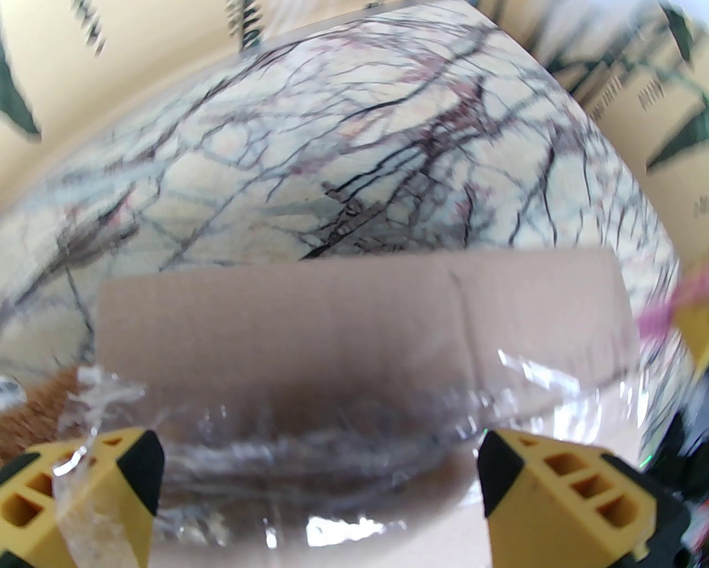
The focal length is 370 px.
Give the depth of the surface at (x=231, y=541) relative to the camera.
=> 3.8 in
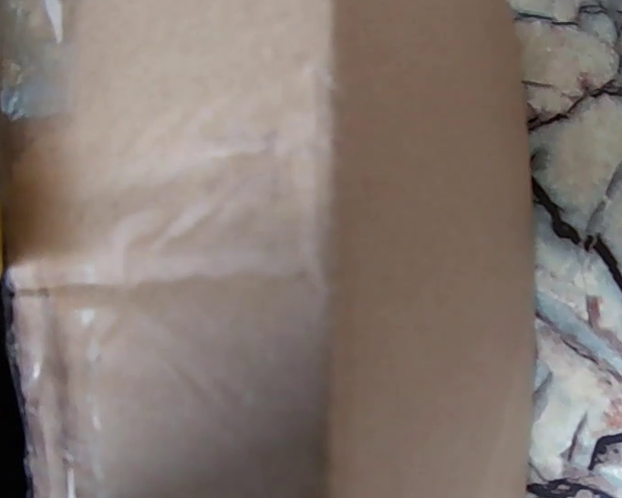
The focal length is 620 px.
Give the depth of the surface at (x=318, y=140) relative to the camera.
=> 2.8 in
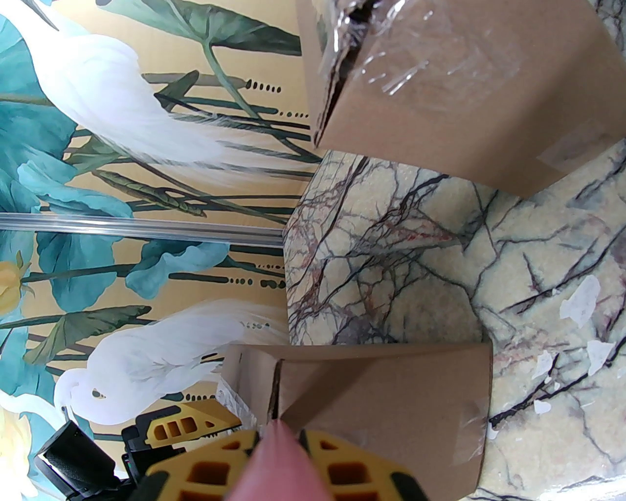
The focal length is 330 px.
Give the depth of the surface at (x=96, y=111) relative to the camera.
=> 17.6 in
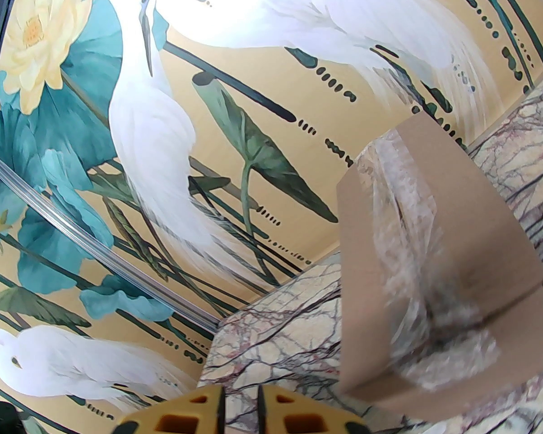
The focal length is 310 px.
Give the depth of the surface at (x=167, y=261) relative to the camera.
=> 29.0 in
